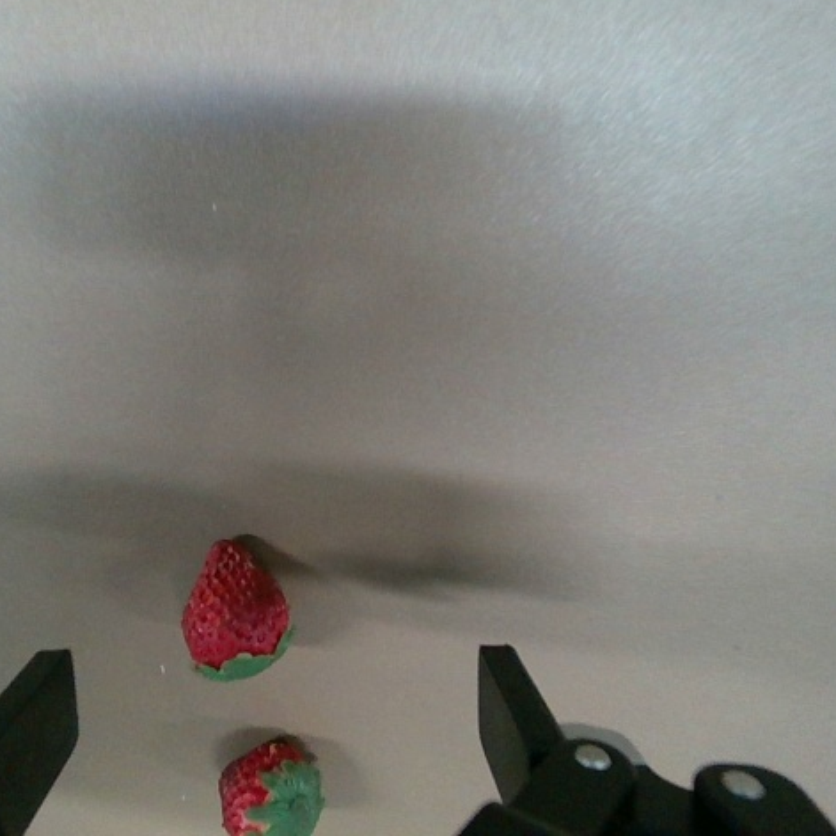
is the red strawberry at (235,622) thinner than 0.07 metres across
Yes
